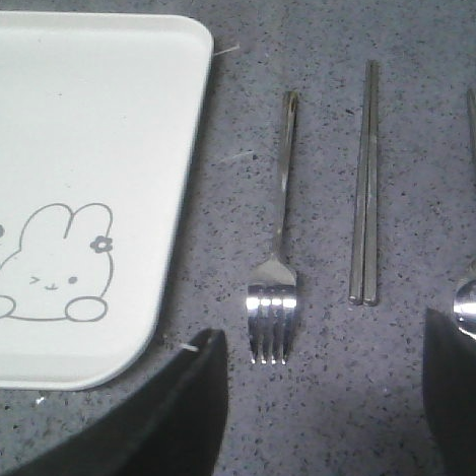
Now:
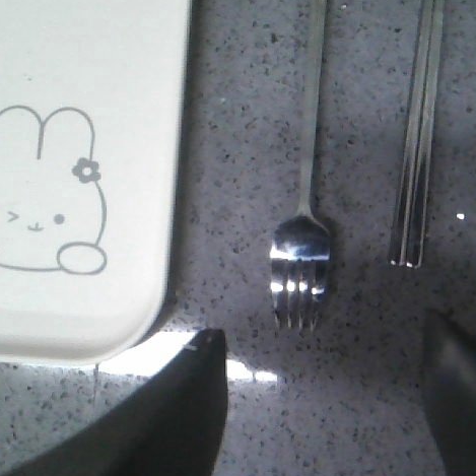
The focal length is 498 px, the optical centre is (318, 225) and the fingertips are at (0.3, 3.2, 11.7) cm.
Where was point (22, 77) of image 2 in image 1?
[63, 185]
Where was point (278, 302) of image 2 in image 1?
[253, 335]
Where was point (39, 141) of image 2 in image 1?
[67, 226]
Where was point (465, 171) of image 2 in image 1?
[406, 234]
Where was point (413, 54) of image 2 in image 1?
[357, 161]
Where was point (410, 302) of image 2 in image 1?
[371, 335]
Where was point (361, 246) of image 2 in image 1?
[326, 291]
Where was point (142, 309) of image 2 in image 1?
[133, 345]
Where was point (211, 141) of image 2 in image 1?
[204, 222]
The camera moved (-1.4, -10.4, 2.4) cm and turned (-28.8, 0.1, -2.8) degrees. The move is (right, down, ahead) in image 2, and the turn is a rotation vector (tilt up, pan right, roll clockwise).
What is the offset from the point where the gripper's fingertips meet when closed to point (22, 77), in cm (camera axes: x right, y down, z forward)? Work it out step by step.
In image 1: (63, 185)
Lens distortion: small
With the camera's turn undone = (63, 185) rotated by (28.8, -0.1, 2.8) degrees = (20, -120)
Disparity in y = -120 - 77 = -197 px
Pixels from centre = -120 - 225 = -345 px
Depth = (focal length · move down - pixels from centre · move ahead) / disparity = (498 · (-10.4) - (-345) · 2.4) / (-197) = (-5179.2 - (-828)) / (-197) = -4351.2 / (-197) = 22.1 cm
Right of the camera ≈ -13.0 cm
Down from the camera ≈ -6.5 cm
Offset = (right, down, depth) - fingertips = (-13.0, -6.5, 22.1) - (0.3, 3.2, 11.7) = (-13.3, -9.7, 10.4) cm
Between the fingers? no
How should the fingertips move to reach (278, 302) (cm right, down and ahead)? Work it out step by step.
In image 1: (253, 335)
Lens distortion: small
With the camera's turn undone = (253, 335) rotated by (28.8, -0.1, 2.8) degrees = (252, 76)
Disparity in y = 76 - 302 = -226 px
Pixels from centre = 76 - 225 = -149 px
Depth = (focal length · move down - pixels from centre · move ahead) / disparity = (498 · (-10.4) - (-149) · 2.4) / (-226) = (-5179.2 - (-357.6)) / (-226) = -4821.6 / (-226) = 21.3 cm
Right of the camera = (x - centre x) · depth / focal length = (278 - 318) · 21.3 / 498 = -1.7 cm
Down from the camera = (y - centre y) · depth / focal length = (302 - 225) · 21.3 / 498 = 3.3 cm
Offset = (right, down, depth) - fingertips = (-1.7, 3.3, 21.3) - (0.3, 3.2, 11.7) = (-2.0, 0.1, 9.6) cm
Between the fingers? no
